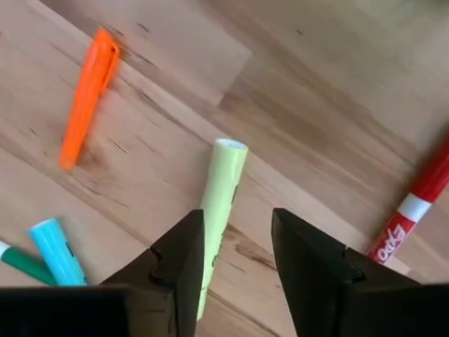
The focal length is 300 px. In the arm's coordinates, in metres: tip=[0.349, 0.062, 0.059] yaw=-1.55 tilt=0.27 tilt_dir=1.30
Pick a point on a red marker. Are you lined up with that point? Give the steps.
Red marker: at (433, 185)
Where the gripper would land: (261, 168)
Error right in the picture ≈ 0.086 m
Error up in the picture ≈ -0.002 m
Picture right, in the arm's axes = (cos(yaw), sin(yaw)) = (cos(-1.55), sin(-1.55)) = (0.021, -1.000)
Picture up, in the arm's axes = (-sin(yaw), cos(yaw)) = (1.000, 0.021)
Move = error right × picture right + error up × picture up = 0.086 × (0.021, -1.000) + (-0.002) × (1.000, 0.021) = (0.000, -0.086) m
Goal = tip + move = (0.349, 0.062) + (0.000, -0.086) = (0.349, -0.024) m
Distance to move = √(0.000² + (-0.086)²) = 0.086 m
Lined up (within 0.02 m)? 0.086 ≥ 0.02, so no
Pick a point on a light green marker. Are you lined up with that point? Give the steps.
Light green marker: at (219, 202)
Where the gripper would land: (261, 168)
Error right in the picture ≈ -0.020 m
Error up in the picture ≈ -0.018 m
Picture right, in the arm's axes = (cos(yaw), sin(yaw)) = (cos(-1.55), sin(-1.55)) = (0.021, -1.000)
Picture up, in the arm's axes = (-sin(yaw), cos(yaw)) = (1.000, 0.021)
Move = error right × picture right + error up × picture up = -0.020 × (0.021, -1.000) + (-0.018) × (1.000, 0.021) = (-0.018, 0.020) m
Goal = tip + move = (0.349, 0.062) + (-0.018, 0.020) = (0.331, 0.082) m
Distance to move = √((-0.018)² + 0.020²) = 0.027 m
Lined up (within 0.02 m)? 0.027 ≥ 0.02, so no
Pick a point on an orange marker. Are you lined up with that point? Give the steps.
Orange marker: at (88, 95)
Where the gripper would land: (261, 168)
Error right in the picture ≈ -0.099 m
Error up in the picture ≈ 0.040 m
Picture right, in the arm's axes = (cos(yaw), sin(yaw)) = (cos(-1.55), sin(-1.55)) = (0.021, -1.000)
Picture up, in the arm's axes = (-sin(yaw), cos(yaw)) = (1.000, 0.021)
Move = error right × picture right + error up × picture up = -0.099 × (0.021, -1.000) + 0.040 × (1.000, 0.021) = (0.038, 0.100) m
Goal = tip + move = (0.349, 0.062) + (0.038, 0.100) = (0.387, 0.162) m
Distance to move = √(0.038² + 0.100²) = 0.107 m
Lined up (within 0.02 m)? 0.107 ≥ 0.02, so no
